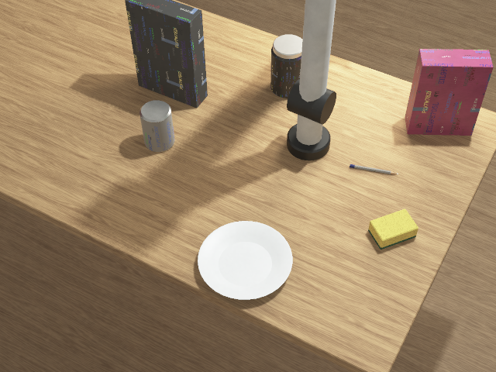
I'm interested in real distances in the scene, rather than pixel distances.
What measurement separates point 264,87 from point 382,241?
0.58 meters

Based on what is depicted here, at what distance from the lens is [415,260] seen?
1610mm

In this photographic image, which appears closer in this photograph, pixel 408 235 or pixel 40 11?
pixel 408 235

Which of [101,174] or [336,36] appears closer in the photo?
[101,174]

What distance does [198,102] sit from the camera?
6.254 ft

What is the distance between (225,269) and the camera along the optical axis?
5.229 ft

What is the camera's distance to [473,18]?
3.53m

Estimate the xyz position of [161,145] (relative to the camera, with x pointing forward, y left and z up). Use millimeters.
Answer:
(1795, 207, 98)

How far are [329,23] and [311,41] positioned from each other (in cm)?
5.4

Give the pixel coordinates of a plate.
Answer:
(245,260)

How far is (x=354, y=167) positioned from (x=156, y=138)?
18.72 inches

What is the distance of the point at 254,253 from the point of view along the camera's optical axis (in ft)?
5.31

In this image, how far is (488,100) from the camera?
10.431ft

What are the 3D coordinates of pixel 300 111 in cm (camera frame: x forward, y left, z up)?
(169.5, -11.8, 16.9)

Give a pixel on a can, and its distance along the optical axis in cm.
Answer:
(157, 125), 174.4 cm

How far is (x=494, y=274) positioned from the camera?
2.62 m

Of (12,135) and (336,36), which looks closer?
(12,135)

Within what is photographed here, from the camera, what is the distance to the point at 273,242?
162.7 cm

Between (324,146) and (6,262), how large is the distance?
4.654ft
